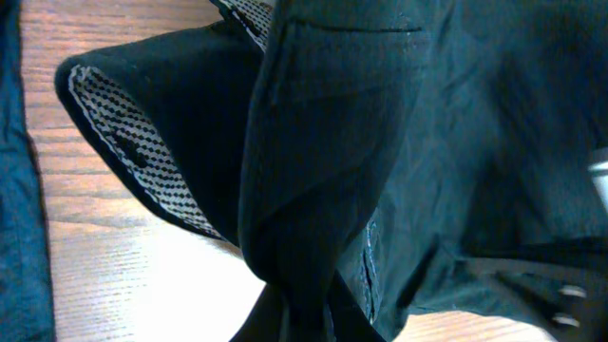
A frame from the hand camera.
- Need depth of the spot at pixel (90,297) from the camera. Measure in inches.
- Maybe 8.1 inches.
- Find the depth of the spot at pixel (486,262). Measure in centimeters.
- About 22.1 centimeters from the camera.
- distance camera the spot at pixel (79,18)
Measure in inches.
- Maybe 7.6 inches.
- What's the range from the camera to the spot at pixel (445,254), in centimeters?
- 25.7 centimeters, roughly.
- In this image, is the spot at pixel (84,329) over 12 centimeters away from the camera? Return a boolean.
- true
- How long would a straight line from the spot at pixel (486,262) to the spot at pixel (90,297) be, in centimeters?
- Around 27.7 centimeters, point to point.
